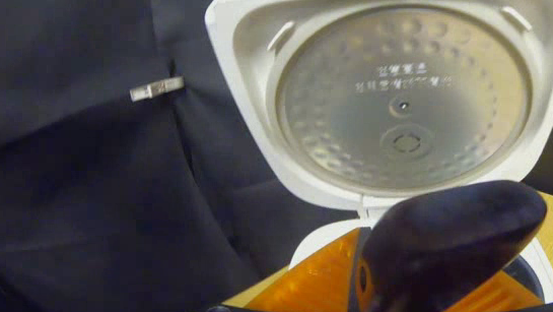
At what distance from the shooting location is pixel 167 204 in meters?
0.642

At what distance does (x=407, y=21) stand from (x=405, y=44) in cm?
1.6

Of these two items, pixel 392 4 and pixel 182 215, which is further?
pixel 182 215

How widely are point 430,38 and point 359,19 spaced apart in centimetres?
4.4

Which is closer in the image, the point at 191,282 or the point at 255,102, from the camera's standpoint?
the point at 255,102

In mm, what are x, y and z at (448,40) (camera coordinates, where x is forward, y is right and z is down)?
(157, 97, -74)

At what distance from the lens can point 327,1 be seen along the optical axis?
15.6 centimetres

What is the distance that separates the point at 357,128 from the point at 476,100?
88 mm

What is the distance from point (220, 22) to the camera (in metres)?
0.173

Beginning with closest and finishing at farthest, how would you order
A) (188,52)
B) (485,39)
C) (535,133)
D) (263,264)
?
1. (485,39)
2. (535,133)
3. (188,52)
4. (263,264)

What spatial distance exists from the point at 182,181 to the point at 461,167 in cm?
53.6

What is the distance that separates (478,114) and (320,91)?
4.43 inches

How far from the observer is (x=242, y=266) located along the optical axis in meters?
0.785

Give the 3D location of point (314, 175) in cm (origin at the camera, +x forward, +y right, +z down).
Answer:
(28.4, 3.2, 1.9)

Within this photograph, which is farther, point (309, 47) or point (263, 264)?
point (263, 264)

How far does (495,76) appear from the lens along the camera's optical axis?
166mm

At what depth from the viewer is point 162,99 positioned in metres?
0.563

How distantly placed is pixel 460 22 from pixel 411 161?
0.436 feet

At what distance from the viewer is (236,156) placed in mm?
611

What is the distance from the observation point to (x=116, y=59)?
0.496 meters

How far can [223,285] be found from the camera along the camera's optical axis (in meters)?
0.773

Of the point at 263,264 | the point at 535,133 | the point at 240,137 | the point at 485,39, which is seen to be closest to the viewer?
the point at 485,39

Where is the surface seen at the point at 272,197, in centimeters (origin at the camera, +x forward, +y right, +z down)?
(62.7, -1.1, 9.0)
